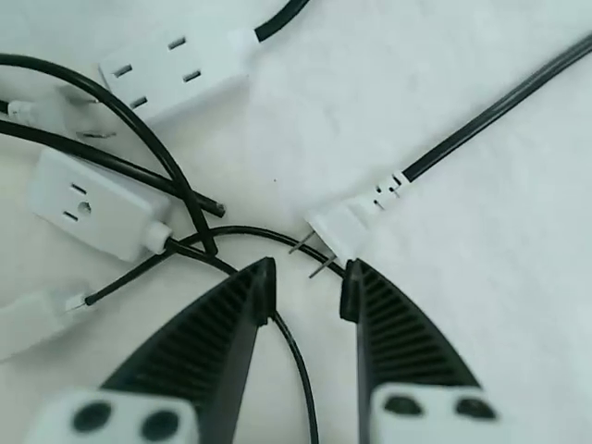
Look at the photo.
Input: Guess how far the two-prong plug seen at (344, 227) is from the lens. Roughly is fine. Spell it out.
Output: seventeen centimetres
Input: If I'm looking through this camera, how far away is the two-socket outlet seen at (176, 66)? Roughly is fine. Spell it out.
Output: sixteen centimetres
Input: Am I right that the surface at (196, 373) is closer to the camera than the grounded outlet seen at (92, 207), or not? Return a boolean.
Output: true
